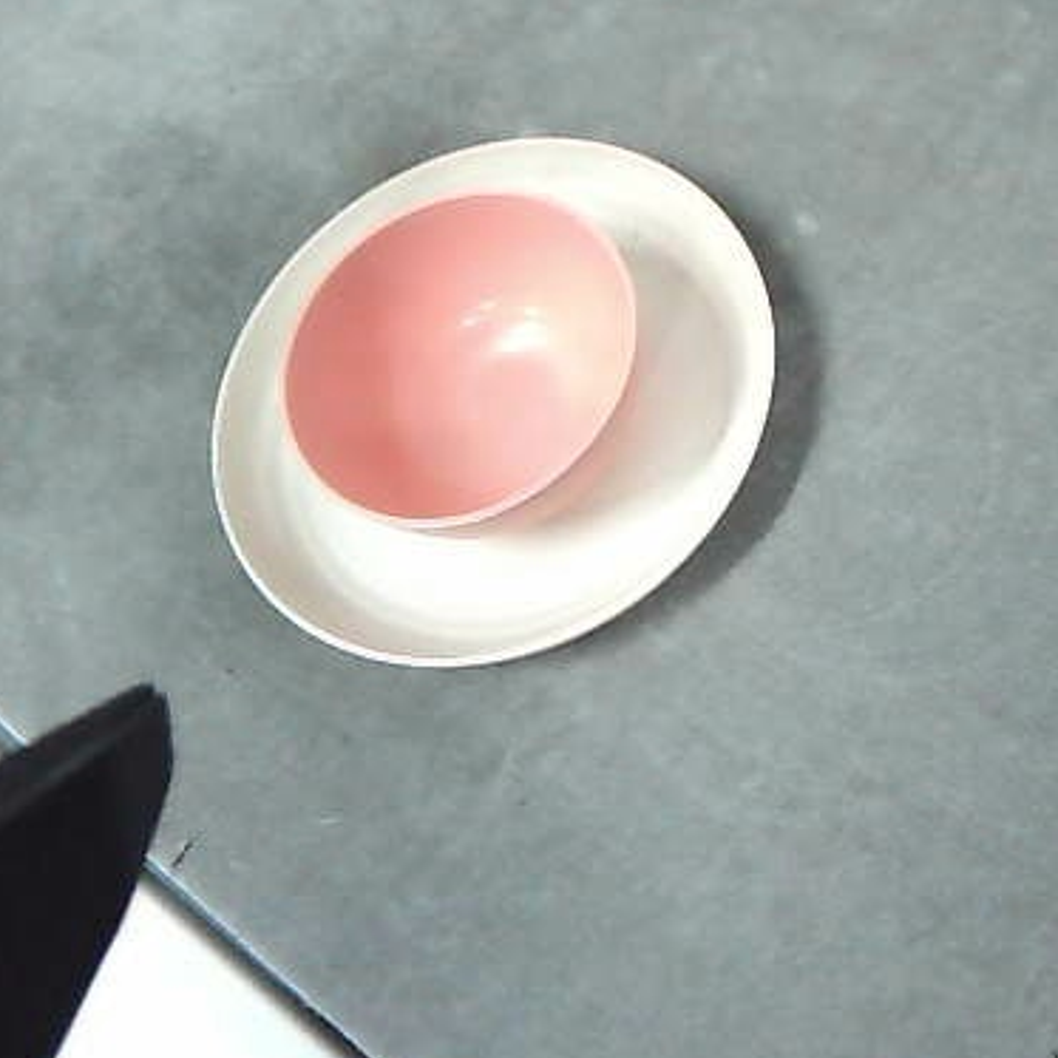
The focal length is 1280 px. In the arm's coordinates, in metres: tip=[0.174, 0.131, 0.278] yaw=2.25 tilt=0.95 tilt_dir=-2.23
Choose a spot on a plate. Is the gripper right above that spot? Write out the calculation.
Plate: pixel (523, 582)
Where the gripper would land: (932, 1026)
Offset right in the image ≈ -0.115 m
Offset up in the image ≈ 0.131 m
Image right, in the arm's axes = (cos(yaw), sin(yaw)) = (cos(2.25), sin(2.25)) = (-0.628, 0.778)
Image up, in the arm's axes = (-sin(yaw), cos(yaw)) = (-0.778, -0.628)
Move = offset right · image right + offset up · image up = -0.115 · (-0.628, 0.778) + 0.131 · (-0.778, -0.628) = (-0.030, -0.172) m
New position = tip + move = (0.174, 0.131) + (-0.030, -0.172) = (0.144, -0.041) m
Distance to move = √((-0.030)² + (-0.172)²) = 0.175 m
Lined up (within 0.02 m)? 0.175 ≥ 0.02, so no
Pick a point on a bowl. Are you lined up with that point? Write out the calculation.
Bowl: pixel (460, 355)
Where the gripper would land: (932, 1026)
Offset right in the image ≈ -0.139 m
Offset up in the image ≈ 0.218 m
Image right, in the arm's axes = (cos(yaw), sin(yaw)) = (cos(2.25), sin(2.25)) = (-0.628, 0.778)
Image up, in the arm's axes = (-sin(yaw), cos(yaw)) = (-0.778, -0.628)
Move = offset right · image right + offset up · image up = -0.139 · (-0.628, 0.778) + 0.218 · (-0.778, -0.628) = (-0.082, -0.245) m
New position = tip + move = (0.174, 0.131) + (-0.082, -0.245) = (0.092, -0.114) m
Distance to move = √((-0.082)² + (-0.245)²) = 0.258 m
Lined up (within 0.02 m)? 0.258 ≥ 0.02, so no
